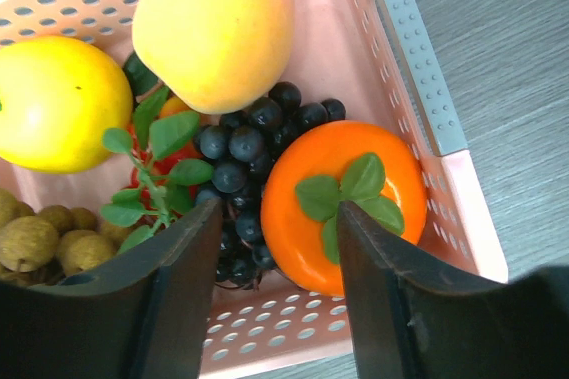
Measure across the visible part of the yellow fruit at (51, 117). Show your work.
Physical span ≈ 7.5 cm
Edges: (51, 36), (51, 172)
Span in the image = 172 - 36 = 136 px
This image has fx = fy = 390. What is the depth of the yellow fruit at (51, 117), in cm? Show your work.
Distance = focal length * physical span / span in the image = 390 * 7.5 / 136 = 21.5 cm
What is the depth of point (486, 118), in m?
0.226
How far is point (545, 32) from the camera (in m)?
0.219
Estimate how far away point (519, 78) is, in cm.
22.2
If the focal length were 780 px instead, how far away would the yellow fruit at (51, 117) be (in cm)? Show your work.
Distance = focal length * physical span / span in the image = 780 * 7.5 / 136 = 43.0 cm
